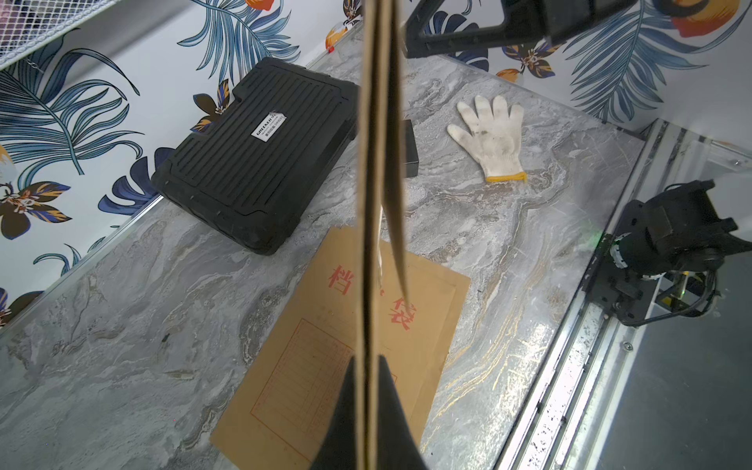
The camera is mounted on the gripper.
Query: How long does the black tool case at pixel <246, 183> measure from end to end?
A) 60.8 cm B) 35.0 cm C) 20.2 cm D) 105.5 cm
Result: B
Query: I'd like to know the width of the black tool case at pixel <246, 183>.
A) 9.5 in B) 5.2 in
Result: A
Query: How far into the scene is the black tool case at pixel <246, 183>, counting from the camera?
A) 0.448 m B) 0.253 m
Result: A
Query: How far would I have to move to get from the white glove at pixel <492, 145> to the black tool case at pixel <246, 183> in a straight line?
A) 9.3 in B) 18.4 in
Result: B
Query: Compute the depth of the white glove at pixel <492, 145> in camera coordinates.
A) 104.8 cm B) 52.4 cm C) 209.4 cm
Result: B
